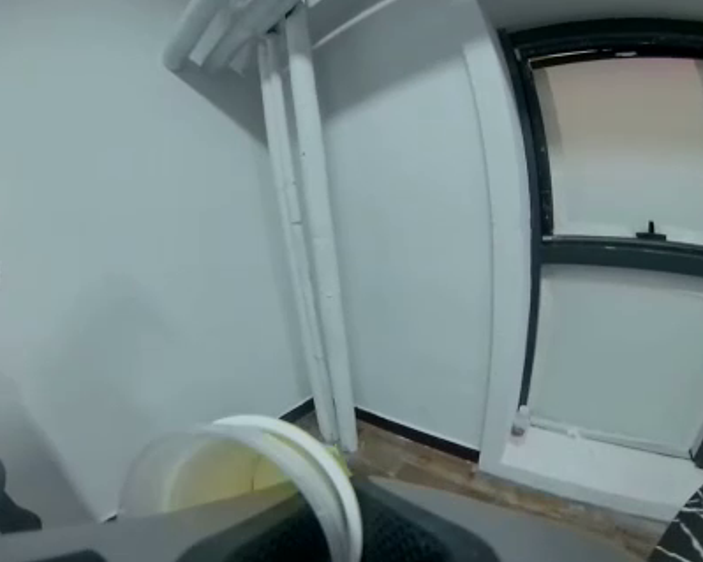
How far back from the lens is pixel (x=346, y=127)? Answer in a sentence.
The camera is 108 centimeters from pixel (x=346, y=127).
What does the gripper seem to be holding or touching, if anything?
A pale round container with a white rim
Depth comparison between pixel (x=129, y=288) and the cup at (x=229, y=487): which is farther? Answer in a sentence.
Pixel (x=129, y=288), it's more distant.
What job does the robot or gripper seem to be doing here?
It seems to be handling or carrying a pale, round container through a room.
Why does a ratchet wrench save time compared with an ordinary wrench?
It can turn a fastener with back-and-forth swings without being lifted off and repositioned each time.
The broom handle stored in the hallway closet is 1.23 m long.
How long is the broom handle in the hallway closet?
1.23 m
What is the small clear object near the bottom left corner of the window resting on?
The white window sill
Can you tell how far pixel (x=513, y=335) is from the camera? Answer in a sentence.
Pixel (x=513, y=335) sits about 78 centimeters away.
